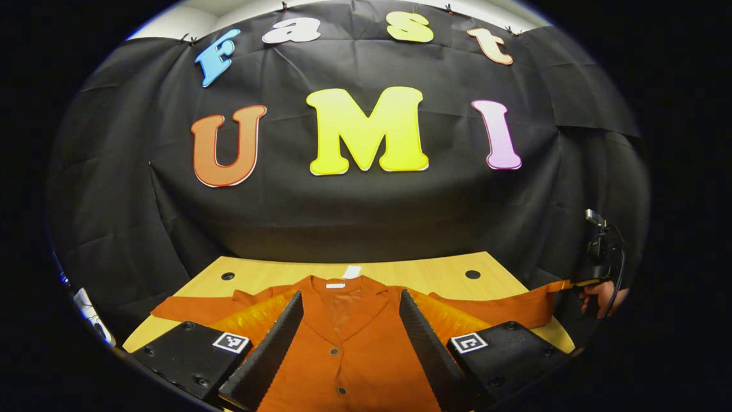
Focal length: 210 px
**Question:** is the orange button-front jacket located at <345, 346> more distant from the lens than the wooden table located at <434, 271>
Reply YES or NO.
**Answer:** NO

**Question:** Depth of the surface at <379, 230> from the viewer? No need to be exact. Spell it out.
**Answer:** sixty-three centimetres

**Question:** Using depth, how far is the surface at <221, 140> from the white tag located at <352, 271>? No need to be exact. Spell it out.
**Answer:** sixty-seven centimetres

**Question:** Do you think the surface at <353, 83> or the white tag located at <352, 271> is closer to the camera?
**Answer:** the surface at <353, 83>

